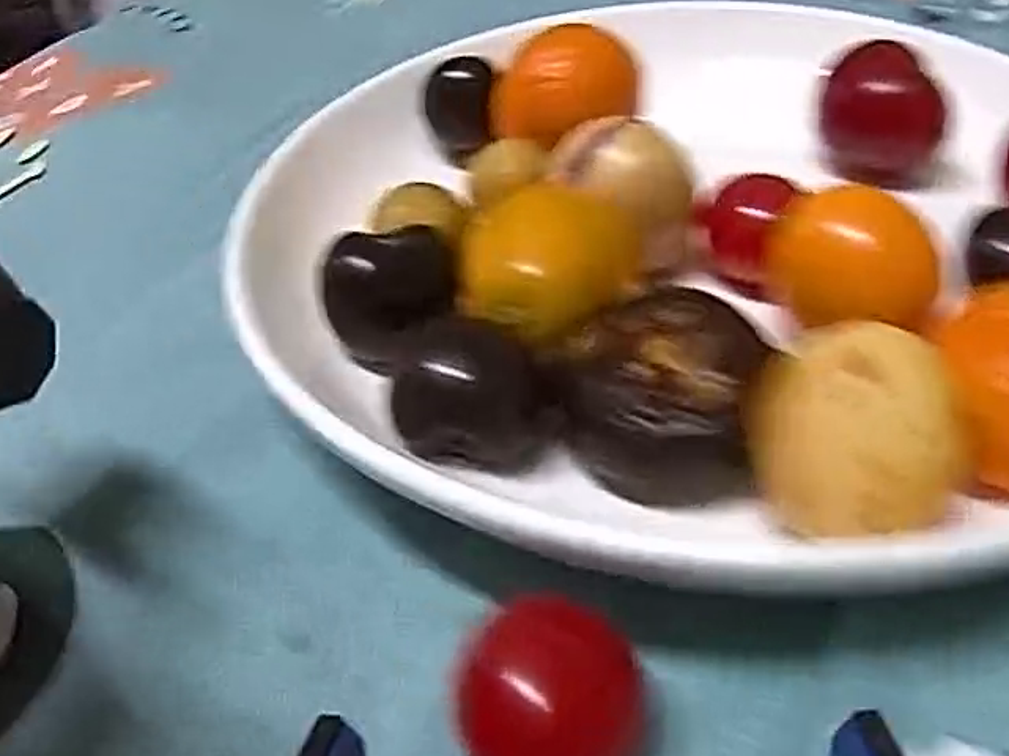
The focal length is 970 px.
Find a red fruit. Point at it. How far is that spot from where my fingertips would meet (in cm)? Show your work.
Where the fingertips would meet: at (612, 755), depth ~ 12.9 cm
Red fruit: at (551, 706), depth ~ 13.7 cm
Ahead = object depth - fingertip depth = 13.7 - 12.9 = 0.8 cm
Right of the fingertips ~ -0.9 cm
Down from the fingertips ~ -0.5 cm
Total distance = sqrt(ahead**2 + right**2 + down**2) = sqrt(0.8**2 + (-0.9)**2 + (-0.5)**2) = 1.3 cm
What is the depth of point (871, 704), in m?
0.158
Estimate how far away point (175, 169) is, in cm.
30.6
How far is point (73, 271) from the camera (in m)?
0.266
